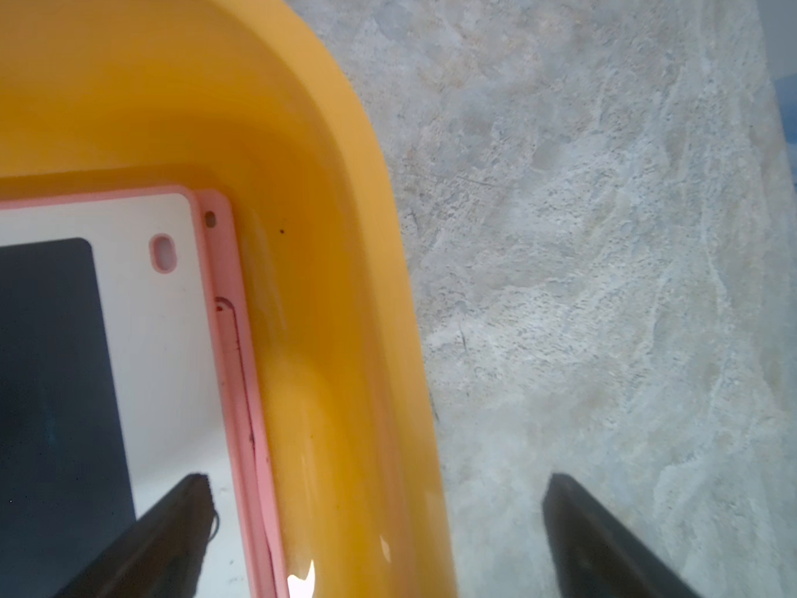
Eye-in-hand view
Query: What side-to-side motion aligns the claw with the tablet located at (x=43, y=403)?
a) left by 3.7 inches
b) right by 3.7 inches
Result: a) left by 3.7 inches
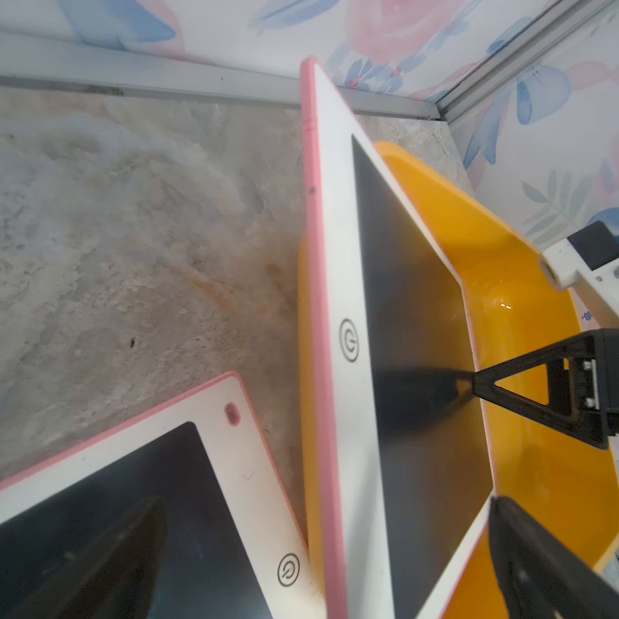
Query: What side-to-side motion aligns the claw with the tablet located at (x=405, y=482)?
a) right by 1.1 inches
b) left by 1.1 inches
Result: a) right by 1.1 inches
